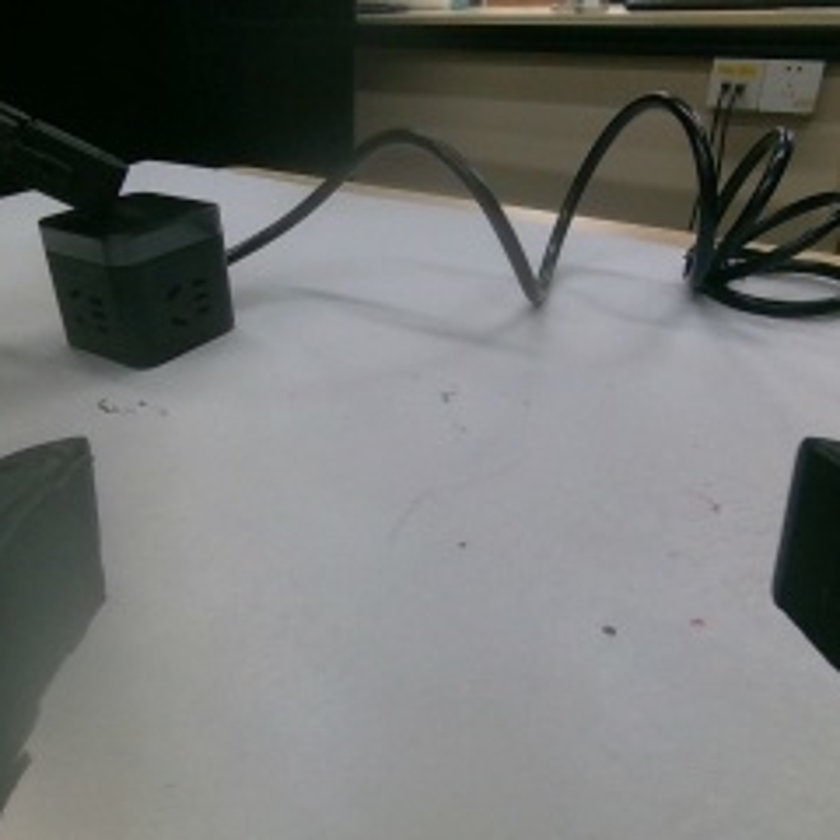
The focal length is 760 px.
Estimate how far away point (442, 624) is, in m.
0.185
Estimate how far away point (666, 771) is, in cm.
14.9
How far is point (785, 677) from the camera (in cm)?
16.8
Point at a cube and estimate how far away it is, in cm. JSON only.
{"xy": [141, 278], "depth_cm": 29.7}
